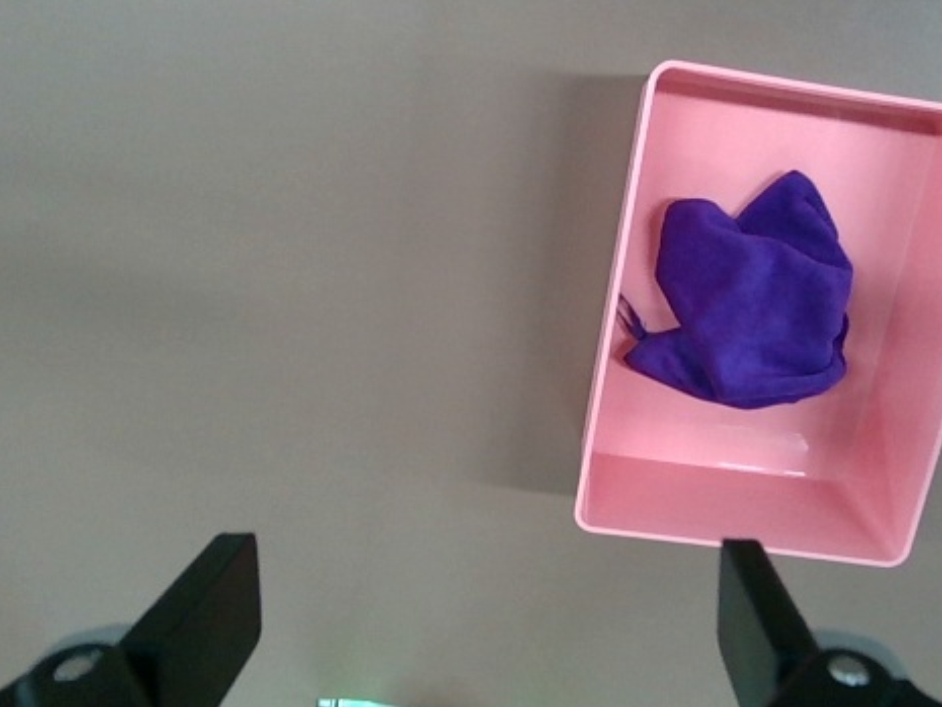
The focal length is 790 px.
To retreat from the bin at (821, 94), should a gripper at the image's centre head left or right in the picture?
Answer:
Left
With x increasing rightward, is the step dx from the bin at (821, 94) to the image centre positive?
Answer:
No
